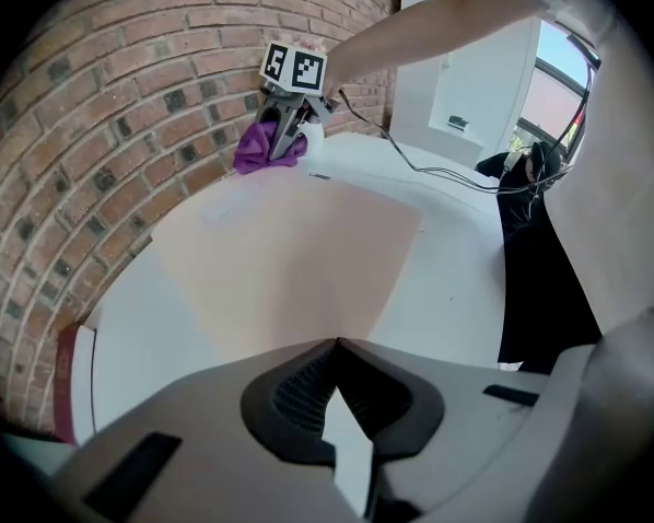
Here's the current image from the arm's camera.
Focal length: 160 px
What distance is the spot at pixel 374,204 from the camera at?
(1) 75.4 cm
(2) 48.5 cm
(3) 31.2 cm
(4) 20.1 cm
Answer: 4
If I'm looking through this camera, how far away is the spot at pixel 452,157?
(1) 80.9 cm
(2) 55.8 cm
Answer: 1
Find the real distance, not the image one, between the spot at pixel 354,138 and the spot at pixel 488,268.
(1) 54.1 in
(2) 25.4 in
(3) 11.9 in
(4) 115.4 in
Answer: 2
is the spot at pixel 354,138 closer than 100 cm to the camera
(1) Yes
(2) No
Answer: 1
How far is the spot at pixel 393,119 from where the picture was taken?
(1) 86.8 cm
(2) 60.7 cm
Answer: 1
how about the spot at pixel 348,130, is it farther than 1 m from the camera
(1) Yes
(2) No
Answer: 2
